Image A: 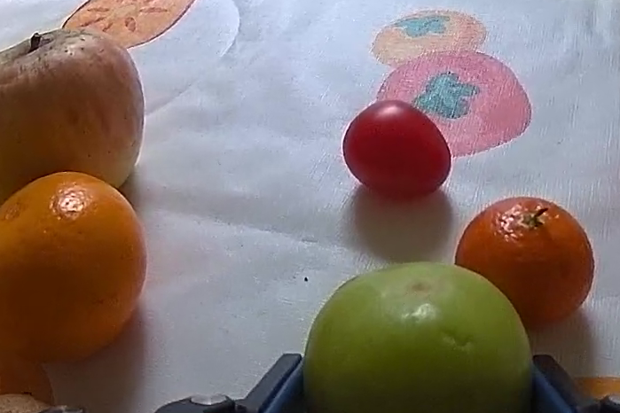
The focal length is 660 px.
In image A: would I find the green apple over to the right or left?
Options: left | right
right
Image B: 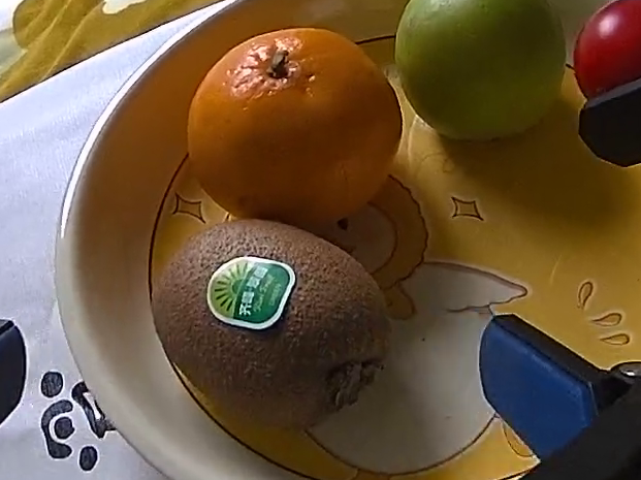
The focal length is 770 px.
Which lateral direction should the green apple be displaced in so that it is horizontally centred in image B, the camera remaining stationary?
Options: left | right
left
